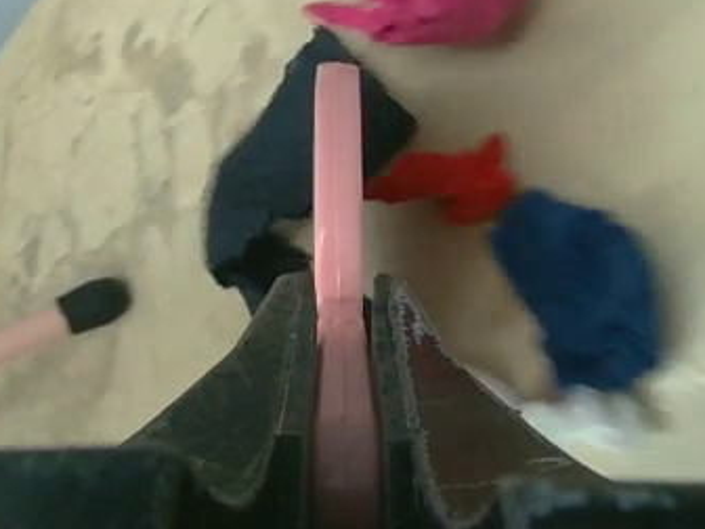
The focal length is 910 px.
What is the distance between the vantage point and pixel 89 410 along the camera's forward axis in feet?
1.357

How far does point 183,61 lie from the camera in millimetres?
355

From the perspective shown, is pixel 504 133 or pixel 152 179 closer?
pixel 504 133

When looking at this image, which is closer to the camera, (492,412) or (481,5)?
(492,412)

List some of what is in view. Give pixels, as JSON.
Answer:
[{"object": "thin pink sweeper", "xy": [340, 179]}]

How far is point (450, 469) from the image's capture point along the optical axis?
7.9 cm

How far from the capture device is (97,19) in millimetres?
387

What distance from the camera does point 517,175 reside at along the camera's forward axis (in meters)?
0.271

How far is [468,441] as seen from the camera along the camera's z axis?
0.085 metres

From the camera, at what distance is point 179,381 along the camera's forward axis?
374mm

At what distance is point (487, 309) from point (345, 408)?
18.0cm

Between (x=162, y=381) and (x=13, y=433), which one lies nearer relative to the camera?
(x=162, y=381)

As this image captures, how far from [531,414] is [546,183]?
6.9cm

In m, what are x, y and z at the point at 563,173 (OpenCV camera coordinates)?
(0.061, -0.027, 0.263)

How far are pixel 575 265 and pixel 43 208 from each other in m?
0.272

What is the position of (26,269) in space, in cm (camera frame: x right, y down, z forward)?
(-15.6, 0.2, 43.6)

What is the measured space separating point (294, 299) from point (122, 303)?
265mm

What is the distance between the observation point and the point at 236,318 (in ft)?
1.149
